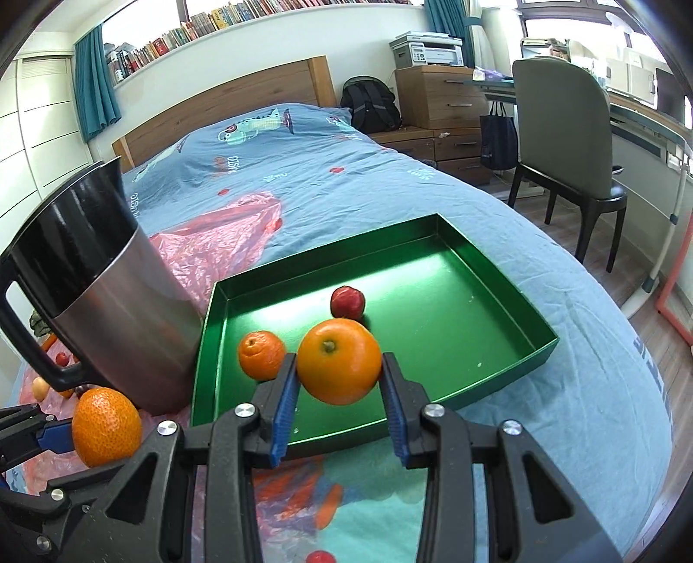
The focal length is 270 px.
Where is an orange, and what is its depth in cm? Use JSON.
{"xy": [338, 358], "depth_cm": 9.8}
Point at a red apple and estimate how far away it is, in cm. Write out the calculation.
Pixel: (347, 302)
Opposite edges: (330, 300), (365, 305)
Size in pixels = sqrt((365 - 330)^2 + (305 - 300)^2) = 35 px
Physical size ≈ 3.2 cm
Depth = focal length * physical size / size in pixels = 270 * 3.2 / 35 = 24.7 cm
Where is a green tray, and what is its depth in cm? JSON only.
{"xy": [463, 333], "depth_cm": 21.8}
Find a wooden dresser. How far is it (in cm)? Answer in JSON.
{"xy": [441, 110], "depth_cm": 123.1}
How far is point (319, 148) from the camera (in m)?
0.94
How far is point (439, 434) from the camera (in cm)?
6.7
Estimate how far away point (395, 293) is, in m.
0.27
